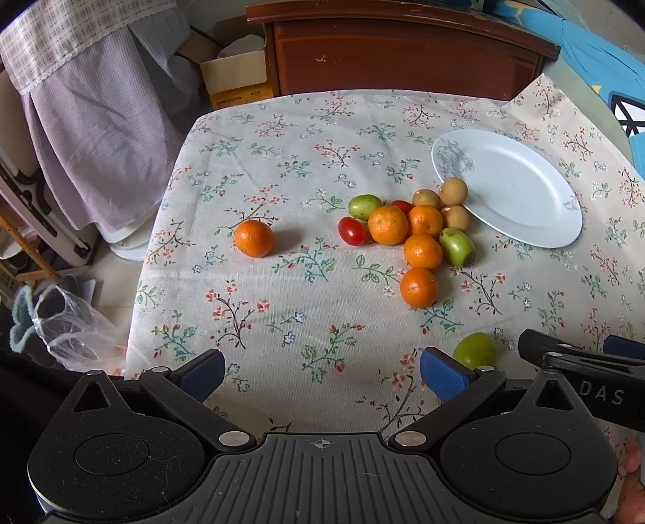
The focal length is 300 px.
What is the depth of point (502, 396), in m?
0.080
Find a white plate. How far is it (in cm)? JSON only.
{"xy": [518, 193], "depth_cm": 29.2}
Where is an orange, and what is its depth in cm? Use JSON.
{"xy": [254, 239], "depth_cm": 23.7}
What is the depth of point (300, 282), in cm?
24.3
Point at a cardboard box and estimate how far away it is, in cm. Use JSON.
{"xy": [238, 79], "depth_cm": 46.2}
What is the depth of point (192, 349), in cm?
21.1
